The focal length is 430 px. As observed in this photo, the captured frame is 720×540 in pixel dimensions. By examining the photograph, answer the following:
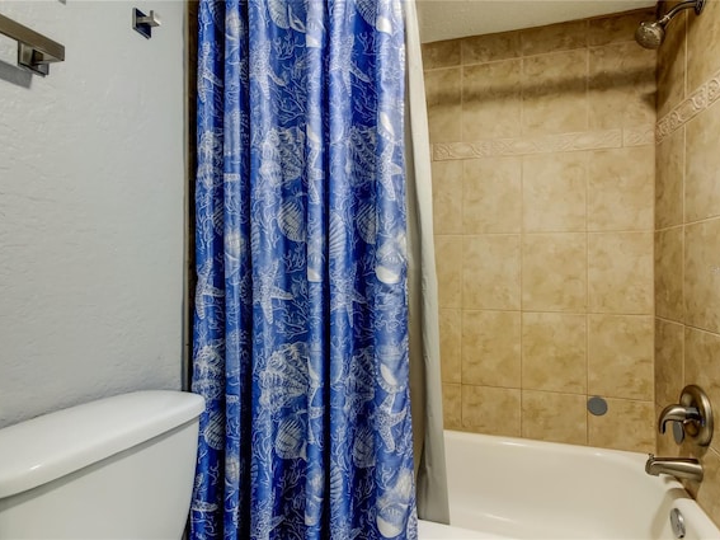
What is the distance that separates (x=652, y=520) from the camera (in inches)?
57.8

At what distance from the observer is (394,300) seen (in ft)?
3.31

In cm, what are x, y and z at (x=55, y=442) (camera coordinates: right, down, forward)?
(-49, 28, 68)

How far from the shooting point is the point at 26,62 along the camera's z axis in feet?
2.49

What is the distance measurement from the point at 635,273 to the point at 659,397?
1.55 ft

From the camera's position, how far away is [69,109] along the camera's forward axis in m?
0.86

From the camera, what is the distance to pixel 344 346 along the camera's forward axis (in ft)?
3.38

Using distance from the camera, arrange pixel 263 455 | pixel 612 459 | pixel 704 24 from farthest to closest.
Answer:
pixel 612 459
pixel 704 24
pixel 263 455

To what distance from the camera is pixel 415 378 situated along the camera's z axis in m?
1.08

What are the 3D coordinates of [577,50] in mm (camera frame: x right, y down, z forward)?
(893, -905, 1783)

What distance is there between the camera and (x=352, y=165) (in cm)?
109

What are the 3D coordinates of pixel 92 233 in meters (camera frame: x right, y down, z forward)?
(-0.57, -0.08, 0.90)

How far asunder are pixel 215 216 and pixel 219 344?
1.16 feet

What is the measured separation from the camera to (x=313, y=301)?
105 centimetres

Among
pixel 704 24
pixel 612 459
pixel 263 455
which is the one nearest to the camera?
pixel 263 455

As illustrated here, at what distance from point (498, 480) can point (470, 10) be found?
73.8 inches

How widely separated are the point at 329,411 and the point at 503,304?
1.09 meters

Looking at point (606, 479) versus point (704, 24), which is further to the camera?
point (606, 479)

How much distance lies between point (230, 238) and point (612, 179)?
152cm

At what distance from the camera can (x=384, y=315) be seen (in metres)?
1.00

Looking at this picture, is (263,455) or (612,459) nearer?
(263,455)

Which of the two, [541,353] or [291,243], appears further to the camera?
[541,353]

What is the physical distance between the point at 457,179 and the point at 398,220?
103 cm
